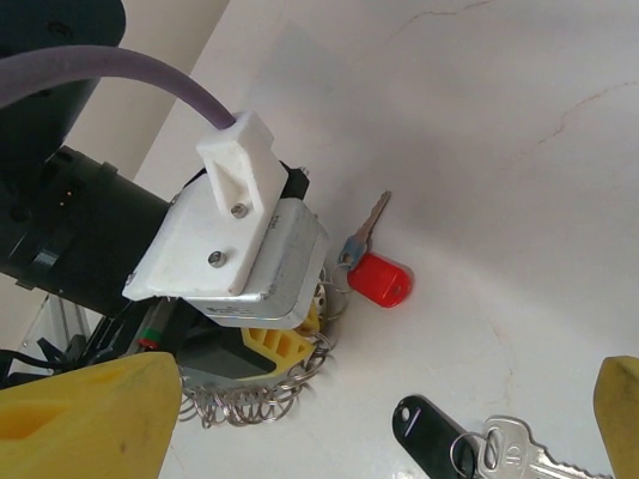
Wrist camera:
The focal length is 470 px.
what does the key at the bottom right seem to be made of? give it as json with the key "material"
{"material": "metal"}

lateral/vertical alignment correction for the plain silver key at (x=527, y=459)
(Unit: centimetres) Number only. Positive means left and down.
[-5.3, 9.1]

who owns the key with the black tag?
i can't tell from the photo who owns that key.

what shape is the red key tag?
a rounded rectangle, roughly oval

